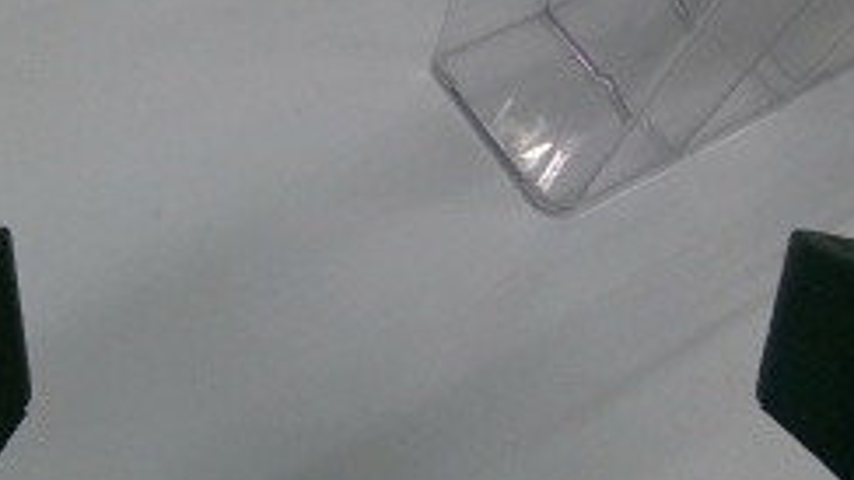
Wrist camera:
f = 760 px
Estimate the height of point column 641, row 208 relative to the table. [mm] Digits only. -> 0
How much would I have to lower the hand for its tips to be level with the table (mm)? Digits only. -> 66
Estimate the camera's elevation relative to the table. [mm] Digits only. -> 166
